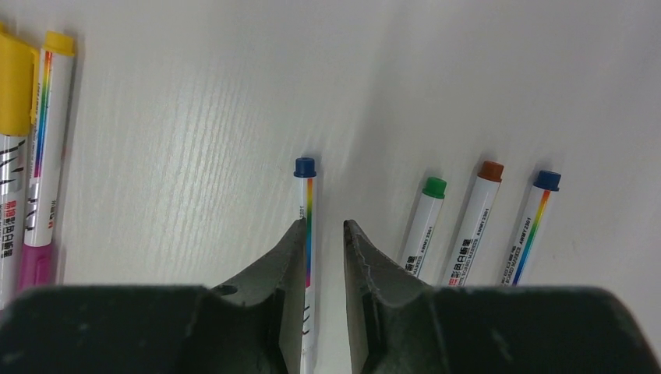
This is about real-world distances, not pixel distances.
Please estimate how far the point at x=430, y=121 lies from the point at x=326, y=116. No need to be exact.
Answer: 5 cm
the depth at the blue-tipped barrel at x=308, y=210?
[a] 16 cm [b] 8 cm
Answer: a
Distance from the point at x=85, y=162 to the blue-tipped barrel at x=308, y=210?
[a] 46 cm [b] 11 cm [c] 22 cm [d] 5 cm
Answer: b
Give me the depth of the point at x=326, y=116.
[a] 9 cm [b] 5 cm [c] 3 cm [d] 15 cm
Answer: d
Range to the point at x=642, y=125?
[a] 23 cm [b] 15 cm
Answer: b
